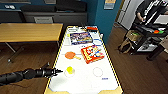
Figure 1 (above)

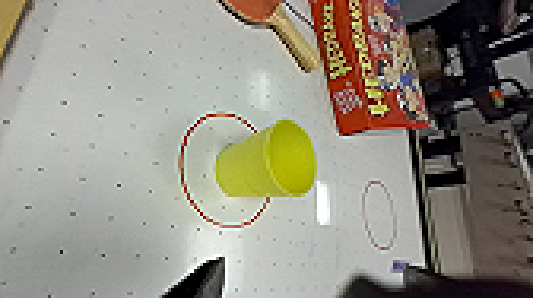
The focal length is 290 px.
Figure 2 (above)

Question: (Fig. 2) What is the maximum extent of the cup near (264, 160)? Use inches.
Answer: Around 3.9 inches, longest side.

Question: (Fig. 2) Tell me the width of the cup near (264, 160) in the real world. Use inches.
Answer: I'd put it at 2.3 inches.

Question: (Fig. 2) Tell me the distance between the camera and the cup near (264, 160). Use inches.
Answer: 9.5 inches or so.

